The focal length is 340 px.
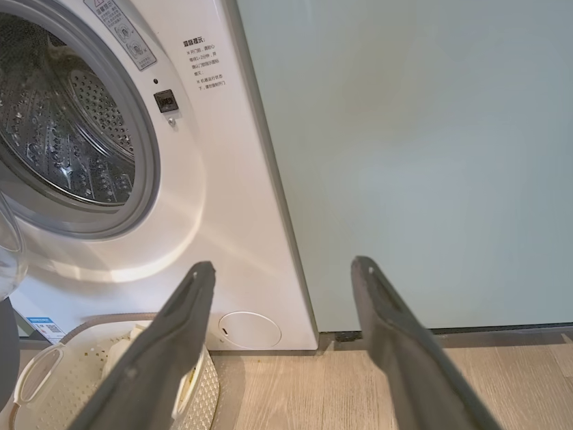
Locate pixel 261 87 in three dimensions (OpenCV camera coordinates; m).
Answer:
(-0.025, -0.124, 0.328)

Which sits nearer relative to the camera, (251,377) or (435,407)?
(435,407)

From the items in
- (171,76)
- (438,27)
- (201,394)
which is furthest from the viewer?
(201,394)

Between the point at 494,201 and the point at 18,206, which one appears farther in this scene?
the point at 18,206

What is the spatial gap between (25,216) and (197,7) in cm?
42.1

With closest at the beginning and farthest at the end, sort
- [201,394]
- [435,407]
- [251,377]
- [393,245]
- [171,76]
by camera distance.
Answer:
[435,407] < [171,76] < [393,245] < [201,394] < [251,377]

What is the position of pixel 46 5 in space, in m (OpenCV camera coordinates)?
(-0.236, -0.205, 0.320)

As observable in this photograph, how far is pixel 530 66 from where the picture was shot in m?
0.292

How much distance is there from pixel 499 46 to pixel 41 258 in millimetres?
680

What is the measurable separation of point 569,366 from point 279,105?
582mm

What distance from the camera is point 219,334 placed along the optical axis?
581mm

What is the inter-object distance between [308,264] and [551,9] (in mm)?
356

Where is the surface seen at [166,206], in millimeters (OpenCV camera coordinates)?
(-163, -11, 452)

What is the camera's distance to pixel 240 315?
54.2 cm

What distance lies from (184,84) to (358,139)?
0.184 m

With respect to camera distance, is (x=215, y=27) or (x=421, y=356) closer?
(x=421, y=356)

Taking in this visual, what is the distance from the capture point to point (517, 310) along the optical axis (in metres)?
0.462

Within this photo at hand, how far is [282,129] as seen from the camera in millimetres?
350

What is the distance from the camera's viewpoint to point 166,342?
0.235 feet

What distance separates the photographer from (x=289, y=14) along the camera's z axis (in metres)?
0.290

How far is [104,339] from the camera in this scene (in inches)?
23.30

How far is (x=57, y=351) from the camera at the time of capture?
551 millimetres

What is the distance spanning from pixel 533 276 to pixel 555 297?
5.7 cm
